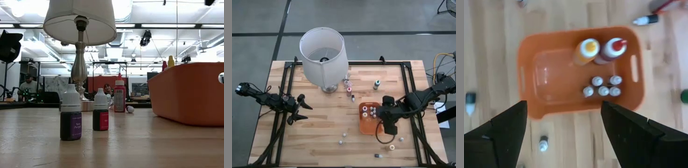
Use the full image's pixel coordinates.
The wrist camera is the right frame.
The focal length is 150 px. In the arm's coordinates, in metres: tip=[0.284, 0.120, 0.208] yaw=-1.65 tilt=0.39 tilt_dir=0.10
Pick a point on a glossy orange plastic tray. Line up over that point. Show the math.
Glossy orange plastic tray: at (544, 79)
Going straight down, the gripper lands at: (566, 93)
Offset right in the picture ≈ -0.046 m
Offset up in the picture ≈ 0.030 m
Picture right, in the arm's axes = (cos(yaw), sin(yaw)) = (cos(-1.65), sin(-1.65)) = (-0.079, -0.997)
Picture up, in the arm's axes = (-sin(yaw), cos(yaw)) = (0.997, -0.079)
Move = offset right × picture right + offset up × picture up = -0.046 × (-0.079, -0.997) + 0.030 × (0.997, -0.079) = (0.034, 0.043) m
Goal = tip + move = (0.284, 0.120) + (0.034, 0.043) = (0.318, 0.163) m
Distance to move = √(0.034² + 0.043²) = 0.055 m
Already lined up (within 0.02 m)? 0.055 ≥ 0.02, so no
